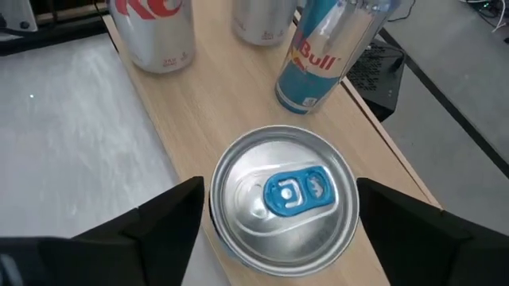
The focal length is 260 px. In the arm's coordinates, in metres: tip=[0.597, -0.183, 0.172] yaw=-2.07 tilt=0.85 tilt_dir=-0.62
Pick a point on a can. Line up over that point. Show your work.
Can: at (283, 197)
Spot straight below the gripper: (279, 193)
Gap right in the picture ~ 0.002 m
Gap up in the picture ~ -0.001 m
Picture right, in the arm's axes = (cos(yaw), sin(yaw)) = (cos(-2.07), sin(-2.07)) = (-0.479, -0.878)
Picture up, in the arm's axes = (-sin(yaw), cos(yaw)) = (0.878, -0.479)
Move = gap right * picture right + gap up * picture up = 0.002 * (-0.479, -0.878) + (-0.001) * (0.878, -0.479) = (-0.002, -0.001) m
Target = tip + move = (0.597, -0.183) + (-0.002, -0.001) = (0.595, -0.184) m
Distance to move = sqrt((-0.002)**2 + (-0.001)**2) = 0.002 m
Lined up before the move (within 0.02 m)? 0.002 < 0.02, so yes
